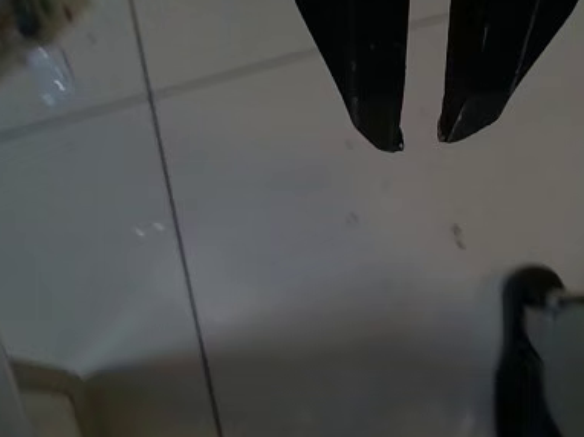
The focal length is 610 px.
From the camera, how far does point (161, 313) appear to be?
0.62m

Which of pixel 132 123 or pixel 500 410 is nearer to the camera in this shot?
pixel 500 410

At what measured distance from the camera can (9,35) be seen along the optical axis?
0.69m

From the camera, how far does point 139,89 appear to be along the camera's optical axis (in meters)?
0.68

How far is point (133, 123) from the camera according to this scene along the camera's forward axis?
0.67m

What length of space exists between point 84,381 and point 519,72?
598 mm

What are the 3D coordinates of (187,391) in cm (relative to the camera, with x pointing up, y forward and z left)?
(-16.4, 59.1, 9.7)

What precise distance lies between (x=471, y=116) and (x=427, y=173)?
54.1 centimetres

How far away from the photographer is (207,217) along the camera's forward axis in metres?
0.64

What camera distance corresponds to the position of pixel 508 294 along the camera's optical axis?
565 mm

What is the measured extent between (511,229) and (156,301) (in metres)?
0.36

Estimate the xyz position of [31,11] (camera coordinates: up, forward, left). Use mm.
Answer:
(228, 699, 284)

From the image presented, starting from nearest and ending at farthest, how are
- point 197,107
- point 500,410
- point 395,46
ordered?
point 395,46 → point 500,410 → point 197,107

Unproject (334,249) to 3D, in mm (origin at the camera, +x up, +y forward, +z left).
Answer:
(-31, 611, -43)

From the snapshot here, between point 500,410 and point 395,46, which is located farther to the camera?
point 500,410

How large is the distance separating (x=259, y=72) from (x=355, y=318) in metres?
0.28

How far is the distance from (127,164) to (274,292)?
0.21m

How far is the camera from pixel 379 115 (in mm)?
87

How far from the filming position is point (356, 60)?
7.6cm

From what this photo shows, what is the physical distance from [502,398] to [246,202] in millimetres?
315

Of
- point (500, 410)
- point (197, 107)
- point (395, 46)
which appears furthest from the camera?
point (197, 107)

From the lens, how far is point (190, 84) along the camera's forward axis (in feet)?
2.20
